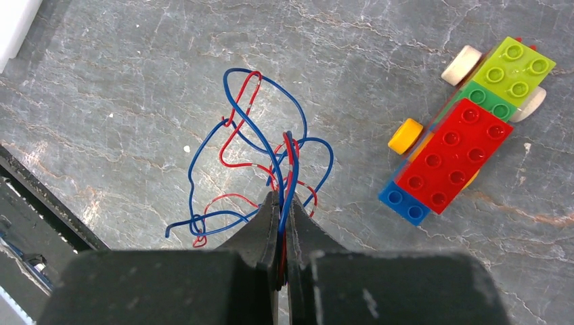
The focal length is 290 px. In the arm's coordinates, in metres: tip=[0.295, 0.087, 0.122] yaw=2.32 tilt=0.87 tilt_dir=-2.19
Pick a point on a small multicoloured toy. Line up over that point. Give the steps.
Small multicoloured toy: pixel (447, 149)
Spot straight below the gripper: (314, 177)
Offset right in the image: about 0.089 m
Offset up in the image: about 0.024 m
Image right, in the arm's axes = (cos(yaw), sin(yaw)) = (cos(2.32), sin(2.32)) = (-0.681, 0.732)
Image up, in the arm's axes = (-sin(yaw), cos(yaw)) = (-0.732, -0.681)
Move = offset right * image right + offset up * image up = 0.089 * (-0.681, 0.732) + 0.024 * (-0.732, -0.681) = (-0.078, 0.049) m
Goal = tip + move = (0.295, 0.087) + (-0.078, 0.049) = (0.217, 0.136) m
Distance to move = sqrt((-0.078)^2 + 0.049^2) = 0.092 m
Lined up before moving (within 0.02 m)? 0.092 >= 0.02, so no
